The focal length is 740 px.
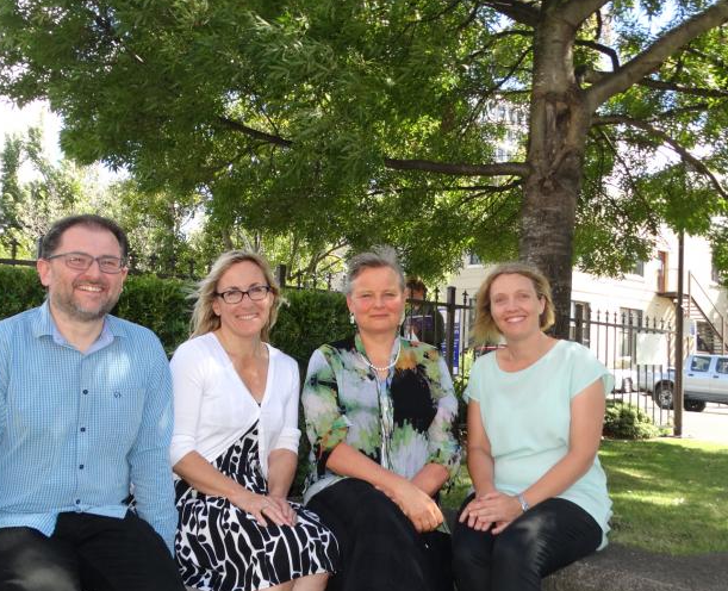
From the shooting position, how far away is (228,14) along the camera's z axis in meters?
4.65

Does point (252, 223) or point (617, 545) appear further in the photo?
point (252, 223)

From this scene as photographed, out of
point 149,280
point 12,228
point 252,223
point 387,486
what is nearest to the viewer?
point 387,486

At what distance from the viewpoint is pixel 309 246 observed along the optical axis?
811cm

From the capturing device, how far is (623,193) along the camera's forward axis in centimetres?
947

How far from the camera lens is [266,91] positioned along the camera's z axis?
16.8 ft

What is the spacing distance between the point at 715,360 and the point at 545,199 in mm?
20540

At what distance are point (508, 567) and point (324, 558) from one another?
728 mm

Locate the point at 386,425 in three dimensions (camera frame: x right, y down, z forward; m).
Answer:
(0.11, 0.61, 3.48)

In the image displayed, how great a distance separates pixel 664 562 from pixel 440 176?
575cm

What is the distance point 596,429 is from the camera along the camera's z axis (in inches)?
131

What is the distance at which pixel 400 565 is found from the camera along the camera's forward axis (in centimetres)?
291

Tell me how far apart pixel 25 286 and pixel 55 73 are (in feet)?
7.21

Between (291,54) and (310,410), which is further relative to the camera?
(291,54)

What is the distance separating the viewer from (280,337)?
19.2ft

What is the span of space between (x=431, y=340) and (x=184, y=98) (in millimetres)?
4425

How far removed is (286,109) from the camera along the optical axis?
551 cm

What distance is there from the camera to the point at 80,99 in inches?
215

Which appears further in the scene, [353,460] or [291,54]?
[291,54]

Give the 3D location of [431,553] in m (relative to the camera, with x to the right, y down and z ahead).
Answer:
(0.29, 1.12, 3.20)

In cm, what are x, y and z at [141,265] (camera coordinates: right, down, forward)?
(-227, -31, 751)

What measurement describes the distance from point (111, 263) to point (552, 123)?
14.3ft

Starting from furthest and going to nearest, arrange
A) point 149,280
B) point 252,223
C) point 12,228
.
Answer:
point 12,228 > point 252,223 > point 149,280
